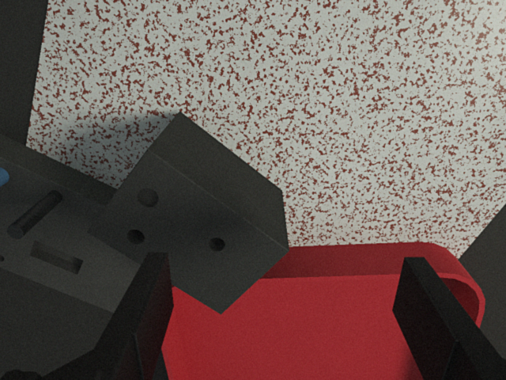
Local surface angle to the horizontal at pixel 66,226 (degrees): 0 deg
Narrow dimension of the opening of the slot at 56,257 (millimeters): 15 millimeters
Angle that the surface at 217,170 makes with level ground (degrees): 90 deg
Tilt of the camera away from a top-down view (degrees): 26 deg
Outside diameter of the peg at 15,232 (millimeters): 9 millimeters
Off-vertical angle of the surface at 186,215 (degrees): 90 deg
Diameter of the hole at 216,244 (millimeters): 9 millimeters
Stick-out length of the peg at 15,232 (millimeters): 43 millimeters
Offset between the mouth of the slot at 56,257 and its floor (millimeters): 9 millimeters
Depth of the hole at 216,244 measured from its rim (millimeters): 6 millimeters
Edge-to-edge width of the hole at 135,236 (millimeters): 9 millimeters
